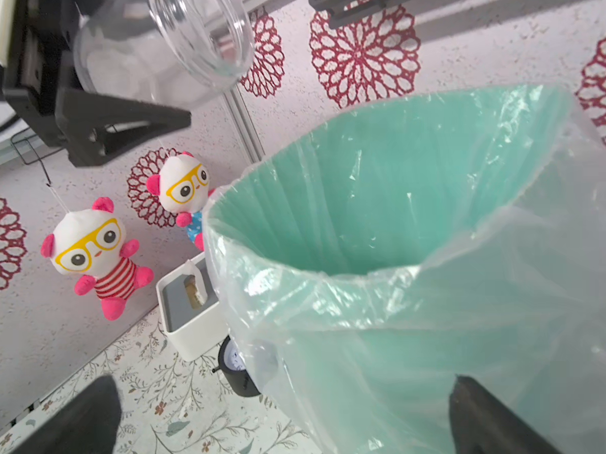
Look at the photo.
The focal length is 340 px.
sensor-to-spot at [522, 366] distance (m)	0.153
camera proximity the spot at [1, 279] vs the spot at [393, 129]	spot at [393, 129]
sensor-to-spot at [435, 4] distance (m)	0.434
